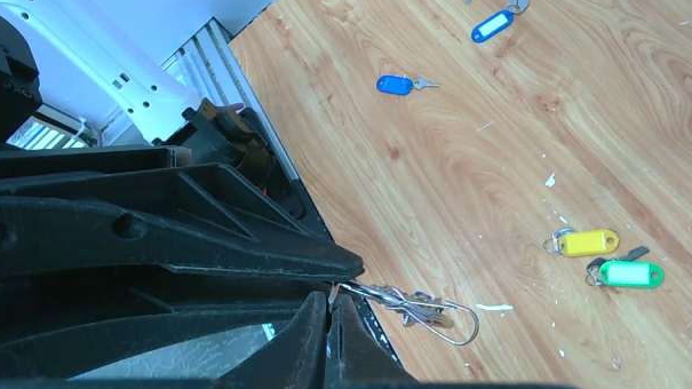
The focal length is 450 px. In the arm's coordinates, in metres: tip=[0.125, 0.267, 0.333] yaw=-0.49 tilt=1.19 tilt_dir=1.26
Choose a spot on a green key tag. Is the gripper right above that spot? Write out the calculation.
Green key tag: pixel (617, 272)
Going straight down, the gripper lands at: (478, 352)
Error right in the image: about 0.126 m
Error up in the image: about 0.065 m
Image right, in the arm's axes = (cos(yaw), sin(yaw)) = (cos(-0.49), sin(-0.49)) = (0.882, -0.471)
Image up, in the arm's axes = (-sin(yaw), cos(yaw)) = (0.471, 0.882)
Move = error right * image right + error up * image up = 0.126 * (0.882, -0.471) + 0.065 * (0.471, 0.882) = (0.142, -0.002) m
New position = tip + move = (0.125, 0.267) + (0.142, -0.002) = (0.267, 0.265) m
Length of the move = sqrt(0.142^2 + (-0.002)^2) = 0.142 m
Lined up (within 0.02 m)? 0.142 >= 0.02, so no
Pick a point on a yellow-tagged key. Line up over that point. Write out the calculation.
Yellow-tagged key: pixel (590, 243)
Going straight down, the gripper lands at: (478, 352)
Error right in the image: about 0.110 m
Error up in the image: about 0.096 m
Image right, in the arm's axes = (cos(yaw), sin(yaw)) = (cos(-0.49), sin(-0.49)) = (0.882, -0.471)
Image up, in the arm's axes = (-sin(yaw), cos(yaw)) = (0.471, 0.882)
Move = error right * image right + error up * image up = 0.110 * (0.882, -0.471) + 0.096 * (0.471, 0.882) = (0.142, 0.033) m
New position = tip + move = (0.125, 0.267) + (0.142, 0.033) = (0.267, 0.300) m
Length of the move = sqrt(0.142^2 + 0.033^2) = 0.146 m
Lined up before the move (within 0.02 m)? 0.146 >= 0.02, so no
